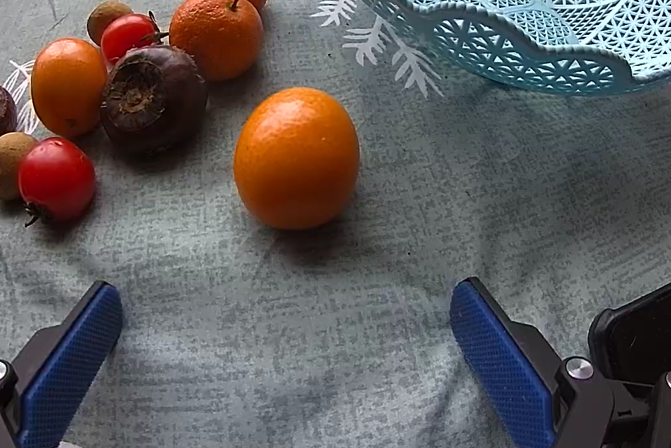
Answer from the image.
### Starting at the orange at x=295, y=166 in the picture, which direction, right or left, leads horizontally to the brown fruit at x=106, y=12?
left

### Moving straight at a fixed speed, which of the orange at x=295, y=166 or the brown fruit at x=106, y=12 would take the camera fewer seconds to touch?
the orange

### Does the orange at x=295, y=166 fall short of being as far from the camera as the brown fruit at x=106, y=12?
yes

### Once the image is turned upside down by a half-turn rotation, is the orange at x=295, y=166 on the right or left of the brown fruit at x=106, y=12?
left

